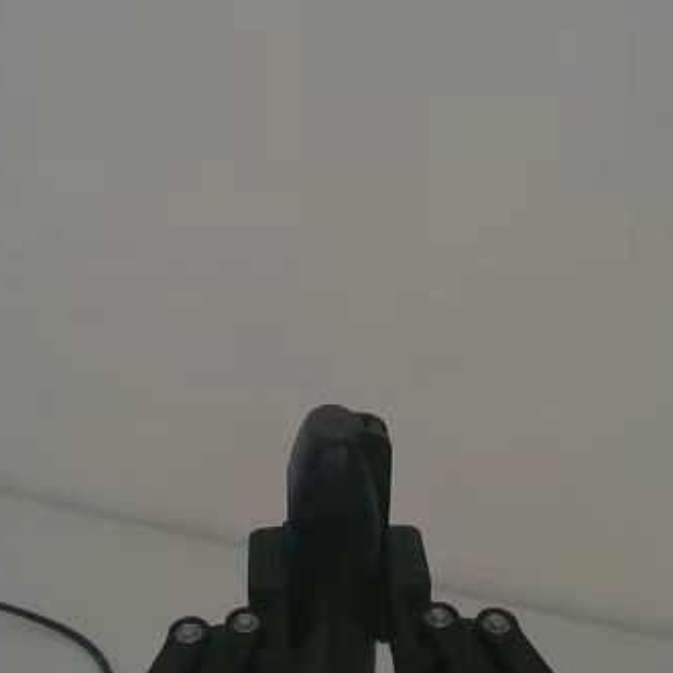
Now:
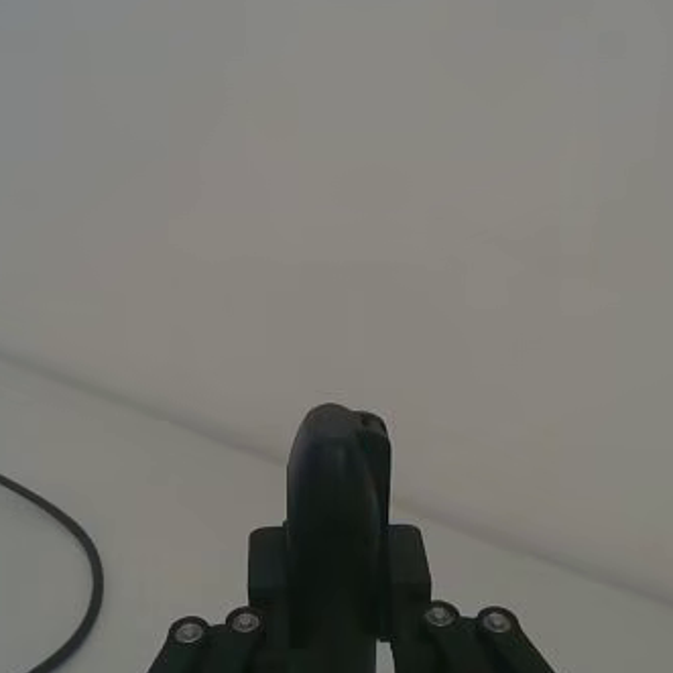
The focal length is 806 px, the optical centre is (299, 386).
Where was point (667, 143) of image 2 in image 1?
[507, 257]
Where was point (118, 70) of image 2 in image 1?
[50, 238]
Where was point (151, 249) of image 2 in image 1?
[102, 383]
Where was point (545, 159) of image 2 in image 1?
[416, 278]
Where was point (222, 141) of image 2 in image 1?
[150, 288]
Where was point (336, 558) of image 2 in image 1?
moved
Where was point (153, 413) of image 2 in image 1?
[125, 521]
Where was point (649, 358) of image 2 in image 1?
[524, 423]
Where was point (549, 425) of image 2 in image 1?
[457, 485]
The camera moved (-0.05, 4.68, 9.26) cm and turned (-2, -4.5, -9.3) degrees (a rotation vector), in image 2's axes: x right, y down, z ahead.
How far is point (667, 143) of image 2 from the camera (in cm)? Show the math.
In image 1: (507, 257)
Lens distortion: small
Corrected for the turn = (507, 257) rotated by (2, 4.5, 9.3) degrees = (598, 266)
Disparity in y = 266 - 143 = 123 px
Pixels from centre = 266 - 386 = -120 px
Depth = (focal length · move down - pixels from centre · move ahead) / disparity = (806 · 4.68 - (-120) · 9.26) / 123 = (3772.08 - (-1111.2)) / 123 = 4883.28 / 123 = 39.7 cm
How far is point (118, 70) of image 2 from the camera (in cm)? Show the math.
In image 1: (50, 238)
Lens distortion: small
Corrected for the turn = (50, 238) rotated by (2, 4.5, 9.3) degrees = (145, 179)
Disparity in y = 179 - 70 = 109 px
Pixels from centre = 179 - 386 = -207 px
Depth = (focal length · move down - pixels from centre · move ahead) / disparity = (806 · 4.68 - (-207) · 9.26) / 109 = (3772.08 - (-1916.82)) / 109 = 5688.9 / 109 = 52.2 cm
